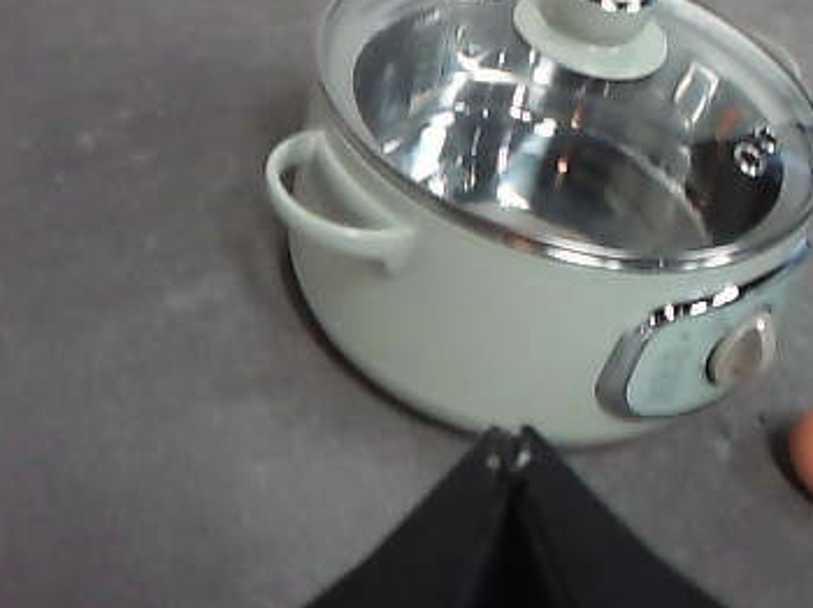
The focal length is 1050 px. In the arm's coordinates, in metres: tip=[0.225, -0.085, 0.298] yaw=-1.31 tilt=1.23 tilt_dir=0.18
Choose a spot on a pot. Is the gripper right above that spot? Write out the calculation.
Pot: at (519, 307)
Spot straight below the gripper: below the image
Error right in the image ≈ 0.040 m
Error up in the image ≈ 0.216 m
Image right, in the arm's axes = (cos(yaw), sin(yaw)) = (cos(-1.31), sin(-1.31)) = (0.258, -0.966)
Image up, in the arm's axes = (-sin(yaw), cos(yaw)) = (0.966, 0.258)
Move = error right * image right + error up * image up = 0.040 * (0.258, -0.966) + 0.216 * (0.966, 0.258) = (0.219, 0.017) m
New position = tip + move = (0.225, -0.085) + (0.219, 0.017) = (0.444, -0.068) m
Length of the move = sqrt(0.219^2 + 0.017^2) = 0.220 m
Lined up (within 0.02 m)? 0.220 >= 0.02, so no
